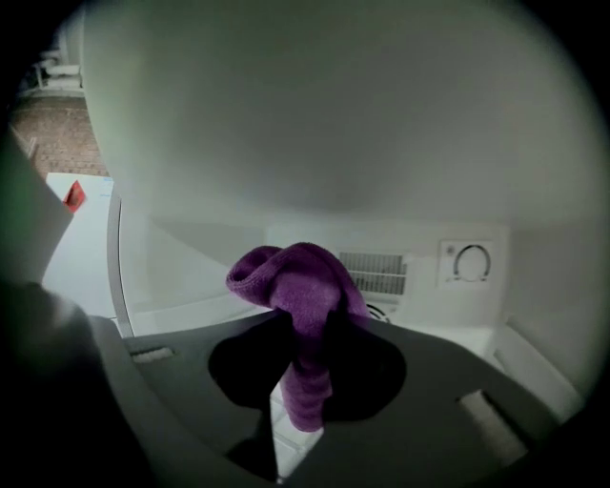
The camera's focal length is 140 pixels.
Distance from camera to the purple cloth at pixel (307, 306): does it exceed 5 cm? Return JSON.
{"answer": true}
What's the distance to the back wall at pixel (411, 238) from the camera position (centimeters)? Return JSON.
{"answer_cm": 13.5}
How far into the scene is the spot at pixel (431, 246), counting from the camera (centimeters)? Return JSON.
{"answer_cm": 12.4}
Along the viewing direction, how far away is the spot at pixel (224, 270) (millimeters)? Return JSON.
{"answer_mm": 183}
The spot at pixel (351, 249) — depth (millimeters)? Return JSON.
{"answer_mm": 171}
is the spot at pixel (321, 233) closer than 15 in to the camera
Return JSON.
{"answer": true}
